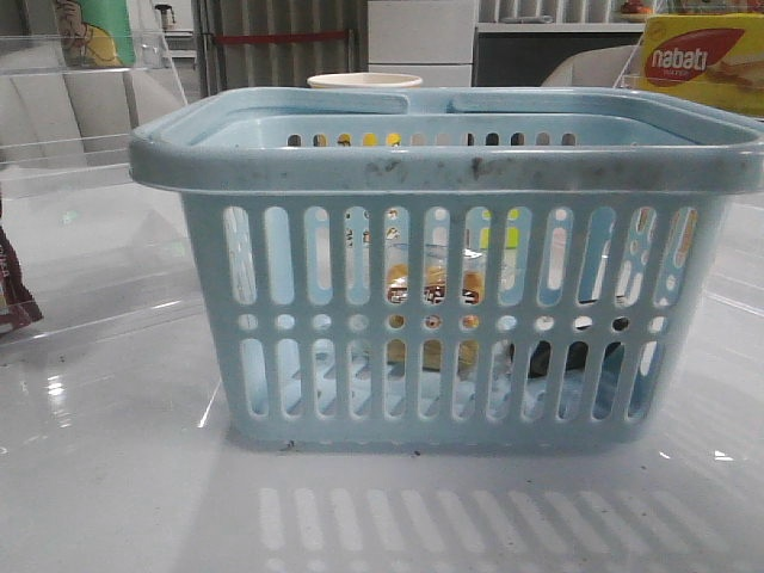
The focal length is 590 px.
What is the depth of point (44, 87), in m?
1.544
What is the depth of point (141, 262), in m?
0.621
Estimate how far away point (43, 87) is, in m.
1.542
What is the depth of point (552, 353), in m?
0.310
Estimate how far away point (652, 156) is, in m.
0.243
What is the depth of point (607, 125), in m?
0.436
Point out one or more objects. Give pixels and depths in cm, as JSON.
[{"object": "yellow nabati wafer box", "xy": [712, 59], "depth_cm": 59.1}, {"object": "clear acrylic right shelf", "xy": [630, 79], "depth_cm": 66.6}, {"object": "yellow popcorn paper cup", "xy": [361, 80], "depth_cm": 68.0}, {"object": "clear acrylic display shelf", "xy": [99, 245], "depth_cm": 66.4}, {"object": "grey armchair", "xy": [602, 66], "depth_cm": 162.8}]
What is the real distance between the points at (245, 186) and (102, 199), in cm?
67.8
